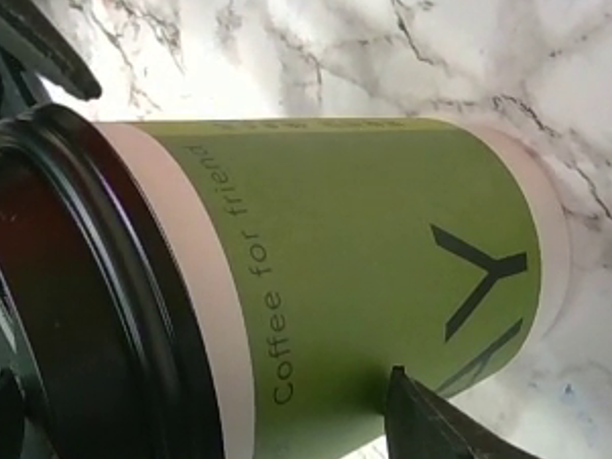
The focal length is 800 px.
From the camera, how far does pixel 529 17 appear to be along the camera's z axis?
0.187m

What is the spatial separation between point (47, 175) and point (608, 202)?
0.388ft

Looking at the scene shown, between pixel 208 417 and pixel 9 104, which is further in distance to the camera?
pixel 9 104

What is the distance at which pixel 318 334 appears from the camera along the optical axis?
0.134 meters

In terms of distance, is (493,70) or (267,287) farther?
(493,70)

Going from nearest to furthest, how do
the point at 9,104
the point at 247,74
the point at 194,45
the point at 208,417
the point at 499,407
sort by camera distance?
the point at 208,417
the point at 499,407
the point at 247,74
the point at 194,45
the point at 9,104

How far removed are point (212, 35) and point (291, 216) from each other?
6.87 inches

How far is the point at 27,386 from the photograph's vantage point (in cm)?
12.6

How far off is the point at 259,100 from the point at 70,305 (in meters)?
0.174

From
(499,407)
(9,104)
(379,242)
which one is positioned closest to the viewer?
(379,242)

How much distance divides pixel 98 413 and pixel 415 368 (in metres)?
0.064

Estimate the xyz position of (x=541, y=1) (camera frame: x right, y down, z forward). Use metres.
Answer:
(0.051, -0.050, 0.184)

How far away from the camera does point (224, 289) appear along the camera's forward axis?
0.125 m

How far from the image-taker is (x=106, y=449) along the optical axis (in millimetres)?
115

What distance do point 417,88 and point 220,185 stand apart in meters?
0.099

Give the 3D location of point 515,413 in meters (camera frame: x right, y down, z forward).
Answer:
(0.054, 0.048, 0.209)

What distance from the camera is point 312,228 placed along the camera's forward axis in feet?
0.457

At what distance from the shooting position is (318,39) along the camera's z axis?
24.8cm

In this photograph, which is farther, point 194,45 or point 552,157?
point 194,45

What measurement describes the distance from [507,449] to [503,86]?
11.0 cm

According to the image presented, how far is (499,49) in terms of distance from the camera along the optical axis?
0.195 metres

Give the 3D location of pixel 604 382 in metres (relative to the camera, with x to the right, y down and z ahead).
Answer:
(0.068, 0.035, 0.186)

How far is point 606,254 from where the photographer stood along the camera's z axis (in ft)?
0.593
